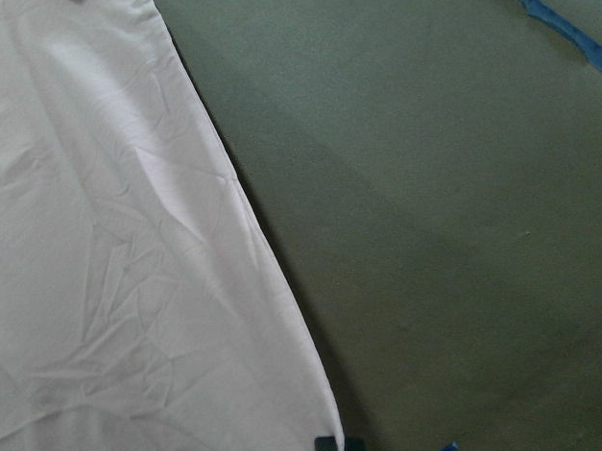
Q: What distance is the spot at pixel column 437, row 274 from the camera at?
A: 22.5 cm
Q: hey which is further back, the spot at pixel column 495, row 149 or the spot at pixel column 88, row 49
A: the spot at pixel column 88, row 49
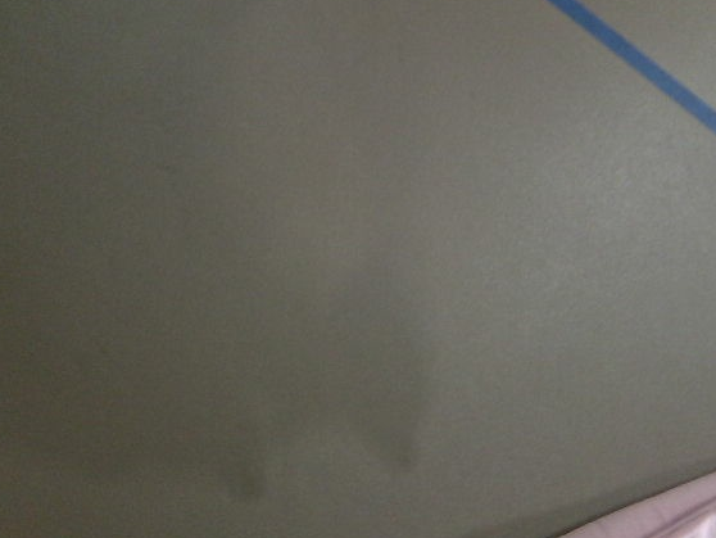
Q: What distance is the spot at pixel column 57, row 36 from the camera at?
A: 21.0 cm
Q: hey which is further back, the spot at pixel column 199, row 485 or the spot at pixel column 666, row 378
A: the spot at pixel column 666, row 378
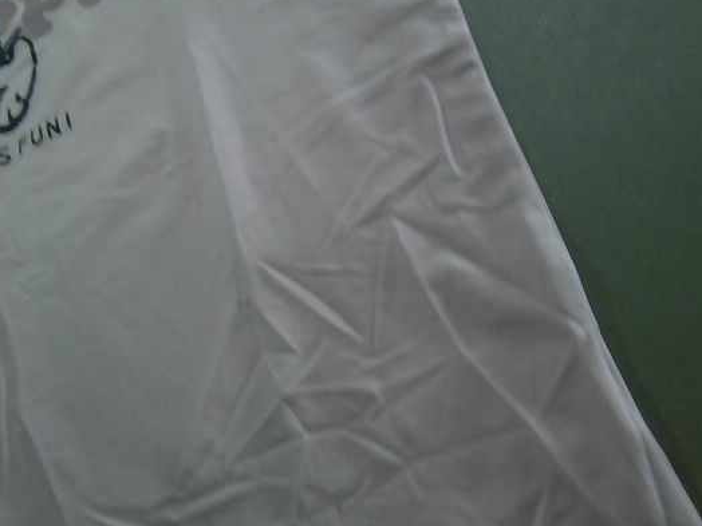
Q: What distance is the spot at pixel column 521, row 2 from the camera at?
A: 22.9 cm
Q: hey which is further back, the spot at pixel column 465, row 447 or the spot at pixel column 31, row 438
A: the spot at pixel column 31, row 438
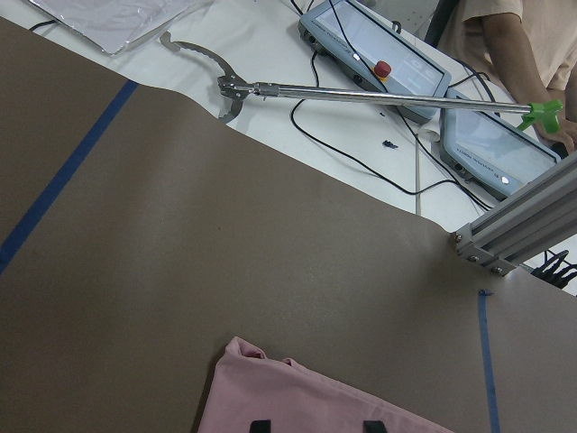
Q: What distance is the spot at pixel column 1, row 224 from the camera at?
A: 27.2 cm
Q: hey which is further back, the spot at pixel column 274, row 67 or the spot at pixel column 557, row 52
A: the spot at pixel column 557, row 52
